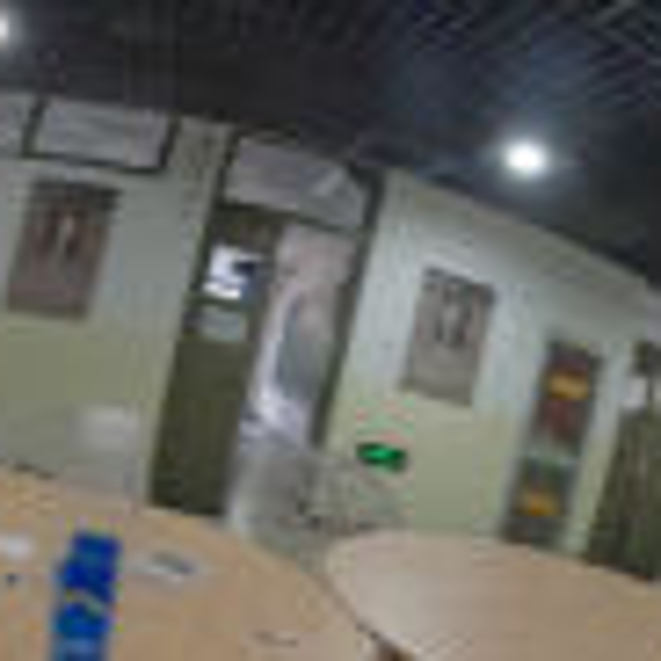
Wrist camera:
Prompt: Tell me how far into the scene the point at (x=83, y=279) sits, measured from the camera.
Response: ~3.82 m

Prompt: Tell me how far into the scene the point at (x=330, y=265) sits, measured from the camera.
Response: ~4.49 m

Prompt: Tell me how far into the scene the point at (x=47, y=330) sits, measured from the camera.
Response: ~3.72 m

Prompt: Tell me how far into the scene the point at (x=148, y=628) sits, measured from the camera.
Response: ~0.52 m

